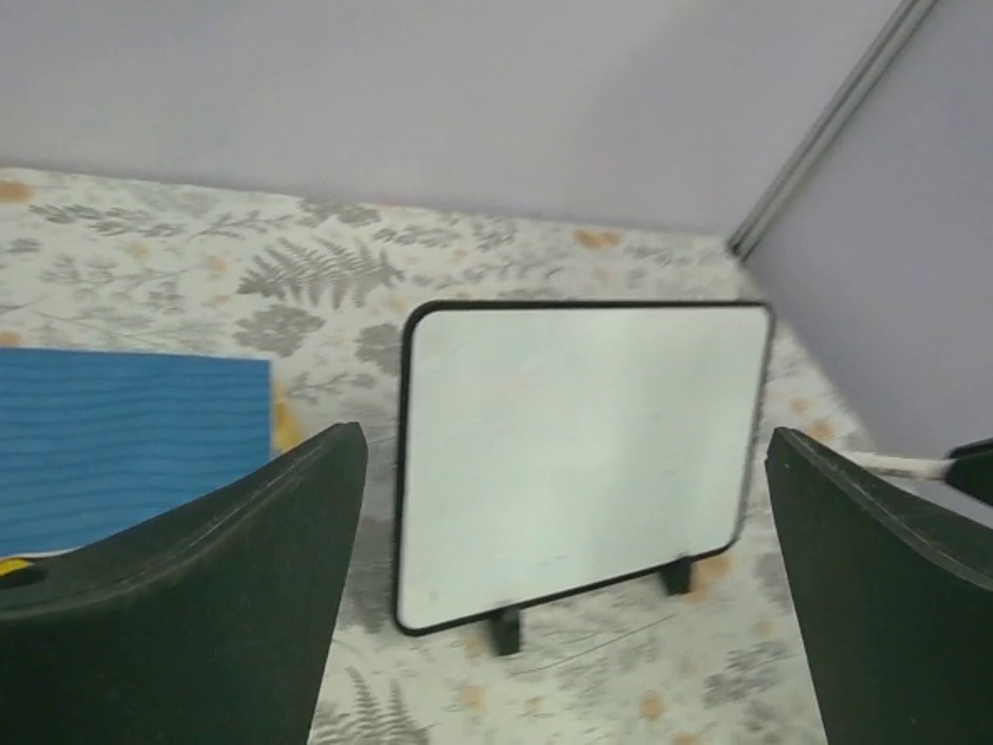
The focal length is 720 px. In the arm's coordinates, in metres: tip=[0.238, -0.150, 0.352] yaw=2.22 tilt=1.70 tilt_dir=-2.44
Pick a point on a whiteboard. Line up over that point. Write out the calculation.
Whiteboard: pixel (580, 405)
Going straight down, the gripper lands: below the image
Error right in the image ≈ 0.091 m
Error up in the image ≈ 0.230 m
Image right, in the arm's axes = (cos(yaw), sin(yaw)) = (cos(2.22), sin(2.22)) = (-0.605, 0.797)
Image up, in the arm's axes = (-sin(yaw), cos(yaw)) = (-0.797, -0.605)
Move = error right × image right + error up × image up = 0.091 × (-0.605, 0.797) + 0.230 × (-0.797, -0.605) = (-0.238, -0.067) m
Goal = tip + move = (0.238, -0.150) + (-0.238, -0.067) = (0.000, -0.217) m
Distance to move = √((-0.238)² + (-0.067)²) = 0.247 m
Lined up to begin with (within 0.02 m)? 0.247 ≥ 0.02, so no
